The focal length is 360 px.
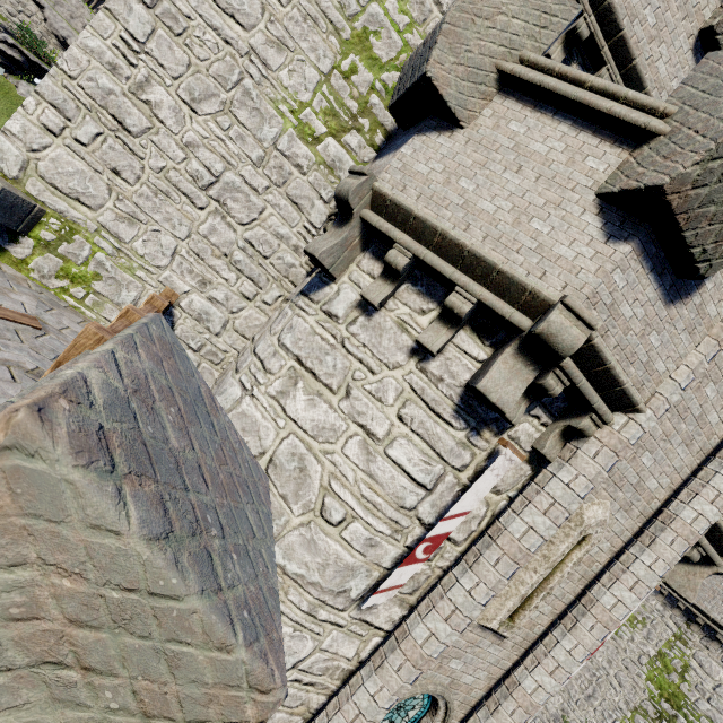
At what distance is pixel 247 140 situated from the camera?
234 inches

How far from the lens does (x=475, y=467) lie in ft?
16.1

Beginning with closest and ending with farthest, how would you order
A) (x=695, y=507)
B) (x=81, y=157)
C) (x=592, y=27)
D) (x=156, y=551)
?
(x=156, y=551) → (x=81, y=157) → (x=695, y=507) → (x=592, y=27)

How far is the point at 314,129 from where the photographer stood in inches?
243

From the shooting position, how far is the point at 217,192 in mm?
6039

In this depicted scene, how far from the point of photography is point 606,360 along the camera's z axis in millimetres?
4281

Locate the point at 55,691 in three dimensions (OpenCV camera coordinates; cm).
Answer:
(-84, 91, 100)

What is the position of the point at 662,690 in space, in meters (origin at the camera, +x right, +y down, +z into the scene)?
(17.24, 18.86, 20.70)

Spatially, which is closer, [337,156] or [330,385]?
[330,385]

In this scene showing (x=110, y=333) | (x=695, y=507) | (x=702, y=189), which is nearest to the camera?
(x=110, y=333)

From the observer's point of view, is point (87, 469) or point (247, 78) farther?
point (247, 78)

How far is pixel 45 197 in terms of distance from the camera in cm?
542

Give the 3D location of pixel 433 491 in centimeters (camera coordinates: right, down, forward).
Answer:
(96, 174, 482)

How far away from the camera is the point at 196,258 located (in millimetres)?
6230

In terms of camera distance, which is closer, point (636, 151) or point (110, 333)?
point (110, 333)

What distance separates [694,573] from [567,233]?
7.51 m

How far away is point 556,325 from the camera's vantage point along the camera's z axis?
391cm

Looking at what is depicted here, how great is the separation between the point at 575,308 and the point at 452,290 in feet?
4.88

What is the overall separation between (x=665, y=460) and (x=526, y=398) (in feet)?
11.4

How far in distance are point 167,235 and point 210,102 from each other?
217cm

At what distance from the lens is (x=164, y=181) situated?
5.79 meters

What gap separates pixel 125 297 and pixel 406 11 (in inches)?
265

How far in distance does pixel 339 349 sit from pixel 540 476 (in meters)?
3.33
